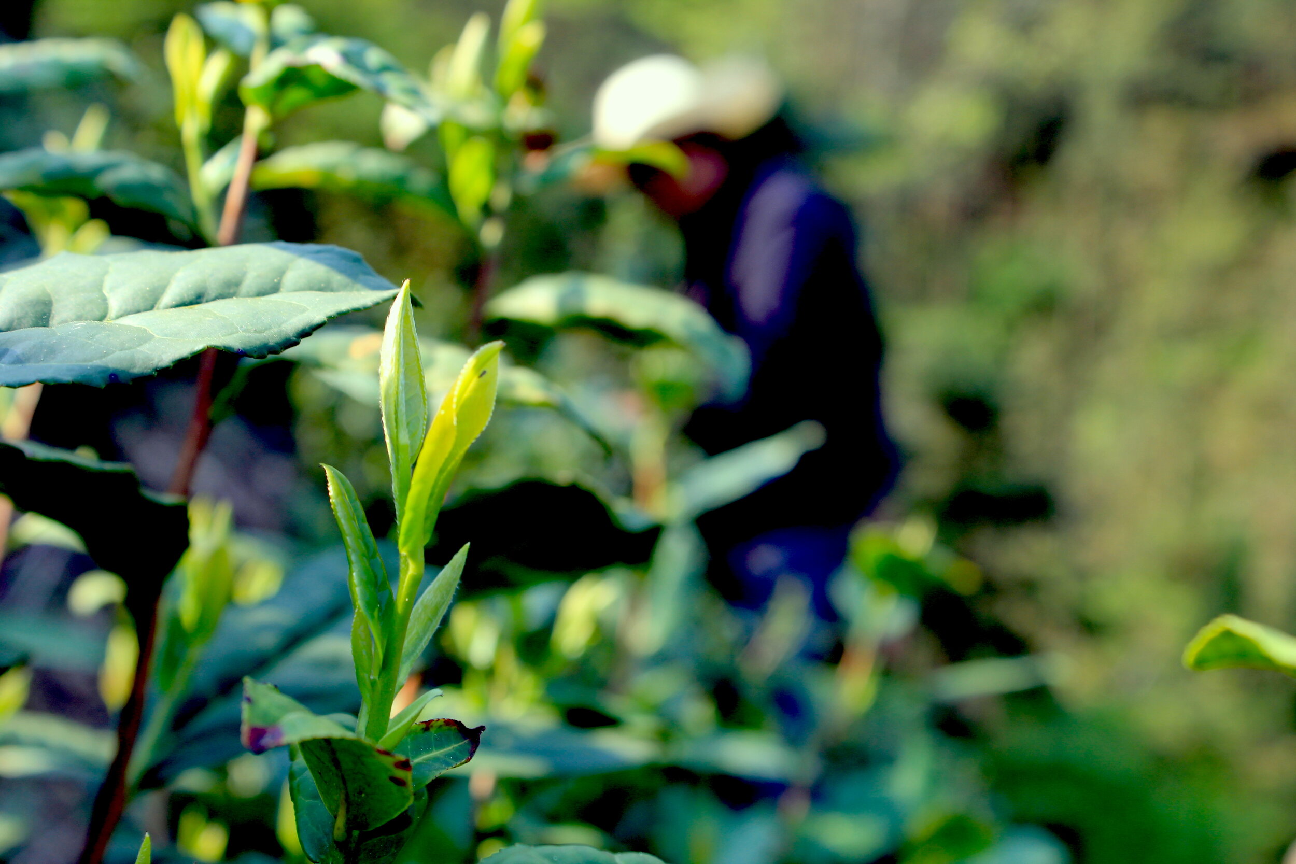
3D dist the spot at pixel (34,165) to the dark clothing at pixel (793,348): 120.9 cm
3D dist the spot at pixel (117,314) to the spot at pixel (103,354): 2.6 cm
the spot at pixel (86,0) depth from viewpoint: 201.9 cm
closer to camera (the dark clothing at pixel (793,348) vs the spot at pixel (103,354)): the spot at pixel (103,354)
